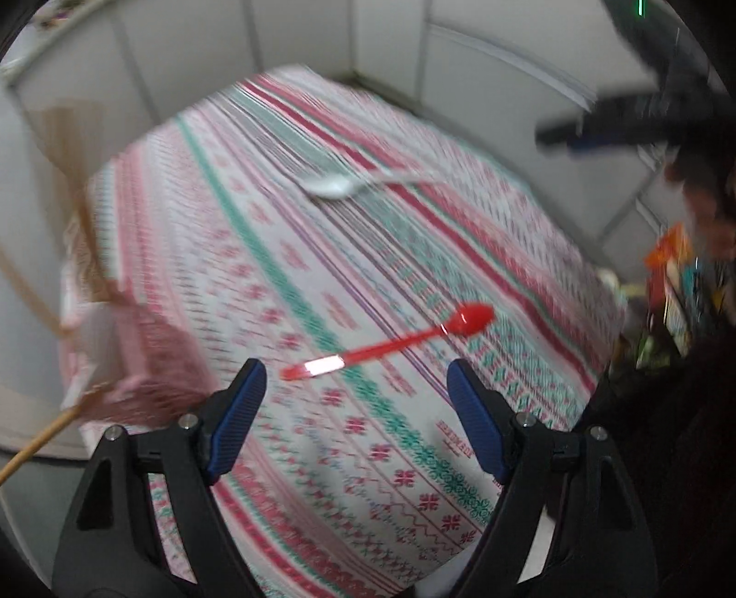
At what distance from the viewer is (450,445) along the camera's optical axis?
0.186m

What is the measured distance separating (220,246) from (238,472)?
21.4 cm

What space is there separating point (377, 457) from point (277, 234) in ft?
0.724

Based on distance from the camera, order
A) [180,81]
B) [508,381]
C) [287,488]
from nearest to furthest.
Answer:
1. [287,488]
2. [508,381]
3. [180,81]

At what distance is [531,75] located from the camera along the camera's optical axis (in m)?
0.424

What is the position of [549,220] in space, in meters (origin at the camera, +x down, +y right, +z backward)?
(-0.086, 0.243, -0.288)

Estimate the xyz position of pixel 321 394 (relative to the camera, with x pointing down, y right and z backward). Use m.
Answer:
(0.081, -0.026, -0.207)

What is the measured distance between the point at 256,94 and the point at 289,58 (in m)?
0.573

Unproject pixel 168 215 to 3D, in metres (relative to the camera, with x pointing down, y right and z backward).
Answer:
(-0.092, -0.236, -0.294)

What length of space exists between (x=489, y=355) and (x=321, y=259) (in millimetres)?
173

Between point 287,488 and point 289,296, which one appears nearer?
point 287,488

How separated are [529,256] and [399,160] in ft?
0.625

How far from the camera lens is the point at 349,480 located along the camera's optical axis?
0.175 m

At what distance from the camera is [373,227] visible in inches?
10.82

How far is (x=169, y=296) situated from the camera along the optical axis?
241 millimetres

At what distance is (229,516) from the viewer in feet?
0.504

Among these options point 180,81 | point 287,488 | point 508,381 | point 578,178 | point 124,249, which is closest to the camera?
point 287,488

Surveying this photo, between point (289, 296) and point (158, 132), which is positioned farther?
point (158, 132)

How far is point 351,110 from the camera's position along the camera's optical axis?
38.3 centimetres

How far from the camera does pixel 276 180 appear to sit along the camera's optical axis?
1.013 ft

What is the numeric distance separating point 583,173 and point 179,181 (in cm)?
80.9

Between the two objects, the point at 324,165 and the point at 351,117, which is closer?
the point at 324,165

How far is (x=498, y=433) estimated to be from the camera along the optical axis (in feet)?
0.190
